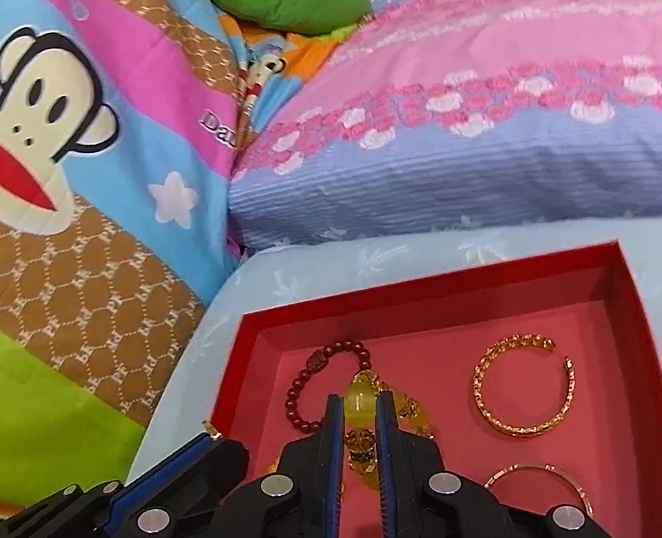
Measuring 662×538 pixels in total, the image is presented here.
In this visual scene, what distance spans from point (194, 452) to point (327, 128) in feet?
1.24

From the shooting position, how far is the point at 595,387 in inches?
6.55

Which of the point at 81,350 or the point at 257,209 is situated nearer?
the point at 81,350

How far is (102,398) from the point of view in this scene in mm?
303

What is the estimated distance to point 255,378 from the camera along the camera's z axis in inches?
10.43

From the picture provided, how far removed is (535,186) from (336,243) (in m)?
0.18

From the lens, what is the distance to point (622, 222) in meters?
0.22

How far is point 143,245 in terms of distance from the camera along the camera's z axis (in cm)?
35.0

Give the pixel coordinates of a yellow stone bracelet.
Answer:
(362, 392)

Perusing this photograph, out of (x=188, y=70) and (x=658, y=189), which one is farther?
(x=188, y=70)

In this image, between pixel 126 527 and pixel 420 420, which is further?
pixel 420 420

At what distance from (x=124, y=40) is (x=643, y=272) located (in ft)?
1.82

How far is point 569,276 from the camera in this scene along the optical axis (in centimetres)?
18.7

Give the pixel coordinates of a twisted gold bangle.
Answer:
(524, 389)

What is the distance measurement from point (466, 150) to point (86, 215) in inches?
13.09

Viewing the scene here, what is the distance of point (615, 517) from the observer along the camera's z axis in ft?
0.40

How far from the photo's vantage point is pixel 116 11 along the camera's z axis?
37.8 cm

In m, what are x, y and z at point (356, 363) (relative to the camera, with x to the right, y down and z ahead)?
(0.017, 0.061, 0.256)

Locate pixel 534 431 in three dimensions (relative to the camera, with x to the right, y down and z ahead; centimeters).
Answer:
(9.9, 7.8, 16.6)
